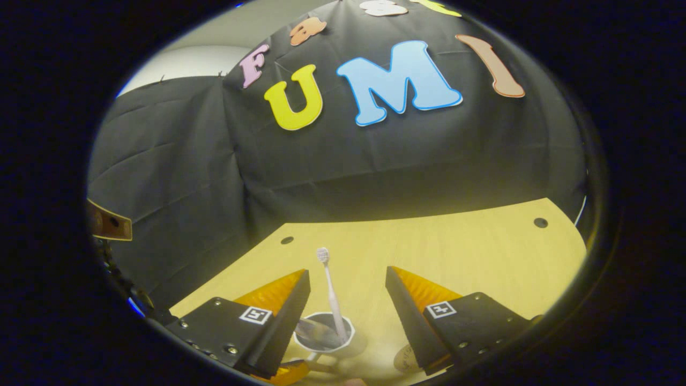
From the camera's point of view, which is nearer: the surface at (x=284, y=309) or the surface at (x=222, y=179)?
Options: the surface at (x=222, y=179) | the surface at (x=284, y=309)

the surface at (x=284, y=309)

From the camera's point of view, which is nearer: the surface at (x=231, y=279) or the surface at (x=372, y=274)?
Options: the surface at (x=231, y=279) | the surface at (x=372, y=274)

the surface at (x=372, y=274)

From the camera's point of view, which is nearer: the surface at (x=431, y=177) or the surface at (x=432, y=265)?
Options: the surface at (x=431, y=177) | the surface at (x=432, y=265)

the surface at (x=432, y=265)

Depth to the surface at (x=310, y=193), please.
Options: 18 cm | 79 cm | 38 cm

79 cm

